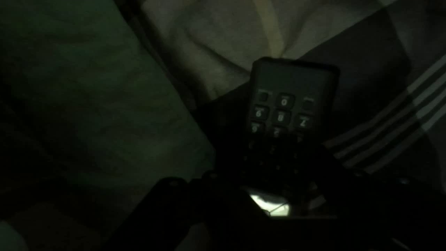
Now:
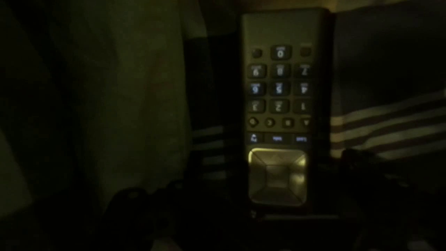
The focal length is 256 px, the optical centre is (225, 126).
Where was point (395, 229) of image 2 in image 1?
on the gripper
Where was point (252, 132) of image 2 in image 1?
moved
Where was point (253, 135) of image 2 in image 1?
moved
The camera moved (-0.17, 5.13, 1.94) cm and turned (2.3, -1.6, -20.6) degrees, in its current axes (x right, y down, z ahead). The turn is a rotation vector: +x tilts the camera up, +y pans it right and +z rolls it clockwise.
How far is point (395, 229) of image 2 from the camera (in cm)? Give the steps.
Match in image 1: it moves with the camera, so can't triangulate
Depth ~ 8.1 cm
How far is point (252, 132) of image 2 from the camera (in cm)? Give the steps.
Match in image 1: it moved, so can't triangulate
Depth ~ 15.1 cm
